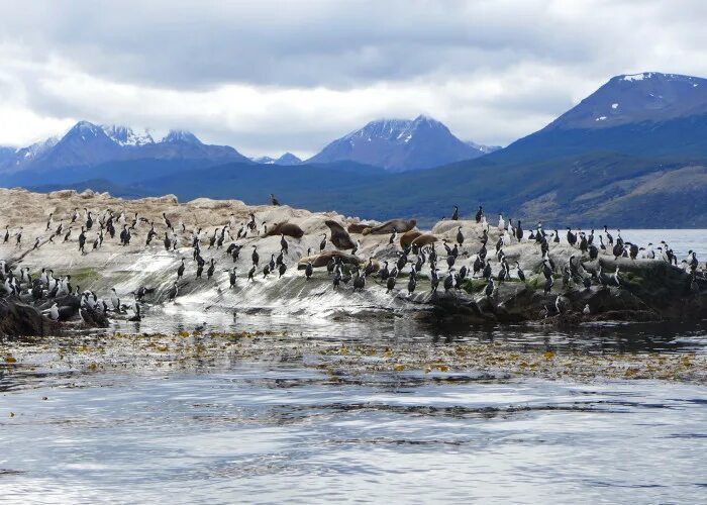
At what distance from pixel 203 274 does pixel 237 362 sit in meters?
25.8

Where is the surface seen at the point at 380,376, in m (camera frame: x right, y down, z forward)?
(0.73, 3.35, 28.09)

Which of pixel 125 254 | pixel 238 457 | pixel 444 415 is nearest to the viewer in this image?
pixel 238 457

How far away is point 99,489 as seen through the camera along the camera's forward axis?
631 inches

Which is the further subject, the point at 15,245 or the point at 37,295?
the point at 15,245

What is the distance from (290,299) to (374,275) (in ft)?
14.0

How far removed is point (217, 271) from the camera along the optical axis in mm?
57250

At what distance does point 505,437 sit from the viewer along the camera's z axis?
776 inches

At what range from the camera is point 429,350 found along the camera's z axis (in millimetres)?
34375

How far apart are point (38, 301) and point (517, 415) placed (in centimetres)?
3159

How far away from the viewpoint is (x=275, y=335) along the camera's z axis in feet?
131

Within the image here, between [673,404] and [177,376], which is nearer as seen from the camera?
[673,404]

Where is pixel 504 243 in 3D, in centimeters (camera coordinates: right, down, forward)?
(813, -46, 5584)

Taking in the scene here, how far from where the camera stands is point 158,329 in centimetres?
4309

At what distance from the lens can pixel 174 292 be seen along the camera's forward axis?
5609cm

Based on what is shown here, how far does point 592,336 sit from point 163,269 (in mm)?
29540

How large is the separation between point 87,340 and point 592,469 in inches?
954

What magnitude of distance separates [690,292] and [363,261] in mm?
17048

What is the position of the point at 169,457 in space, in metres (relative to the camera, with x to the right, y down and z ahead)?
(-3.24, 3.59, 18.22)

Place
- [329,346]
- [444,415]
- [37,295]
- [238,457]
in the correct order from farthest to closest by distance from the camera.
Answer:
1. [37,295]
2. [329,346]
3. [444,415]
4. [238,457]

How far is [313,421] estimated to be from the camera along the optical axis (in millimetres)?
21328

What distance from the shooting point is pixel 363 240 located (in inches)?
2554

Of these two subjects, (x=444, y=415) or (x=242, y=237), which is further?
(x=242, y=237)
